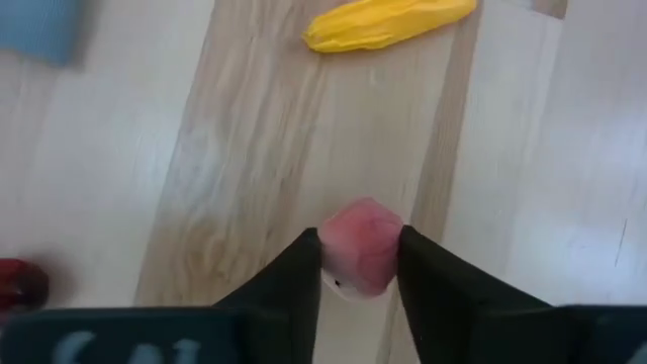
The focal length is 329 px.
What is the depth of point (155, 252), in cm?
11.5
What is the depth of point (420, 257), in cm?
8.2
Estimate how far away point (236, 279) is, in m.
0.12
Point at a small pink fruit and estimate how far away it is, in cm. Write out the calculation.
Pixel: (361, 248)
Endpoints: (356, 201), (369, 297)
Span in pixels = sqrt((369 - 356)^2 + (297 - 201)^2) = 97 px
Real span: about 3.1 cm
Depth = focal length * real span / span in pixels = 329 * 3.1 / 97 = 10.5 cm
